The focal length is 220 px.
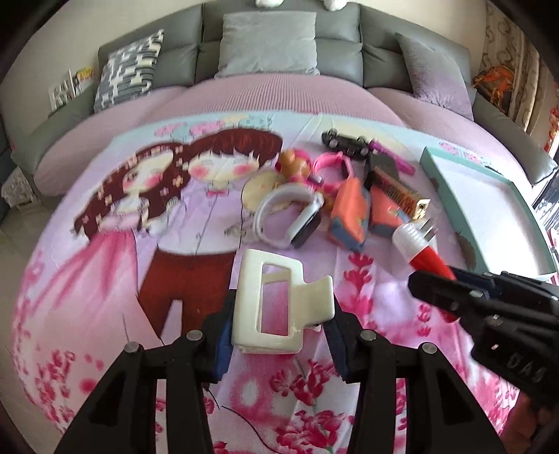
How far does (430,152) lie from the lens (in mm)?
260

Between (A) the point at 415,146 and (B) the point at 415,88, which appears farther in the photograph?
(B) the point at 415,88

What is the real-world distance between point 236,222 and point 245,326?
0.425ft

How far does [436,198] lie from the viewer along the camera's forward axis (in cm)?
23.3

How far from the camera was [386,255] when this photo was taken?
0.183 metres

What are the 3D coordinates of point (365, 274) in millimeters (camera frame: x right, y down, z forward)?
(74, 29, 171)

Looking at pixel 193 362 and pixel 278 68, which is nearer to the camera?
pixel 193 362

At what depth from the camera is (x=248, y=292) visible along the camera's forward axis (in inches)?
3.90

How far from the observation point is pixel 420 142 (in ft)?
1.069

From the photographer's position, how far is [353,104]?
1.465 feet

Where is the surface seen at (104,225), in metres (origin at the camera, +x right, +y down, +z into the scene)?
(-0.212, -0.019, 0.198)

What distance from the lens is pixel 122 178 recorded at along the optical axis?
0.796 feet

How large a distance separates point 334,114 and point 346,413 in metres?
0.501

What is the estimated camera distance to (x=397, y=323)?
14.5 cm

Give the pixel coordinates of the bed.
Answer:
(87,297)

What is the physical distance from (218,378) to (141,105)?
34.76 inches

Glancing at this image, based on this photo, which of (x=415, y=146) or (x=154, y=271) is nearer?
(x=154, y=271)

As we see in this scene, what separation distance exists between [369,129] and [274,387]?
1.341 feet
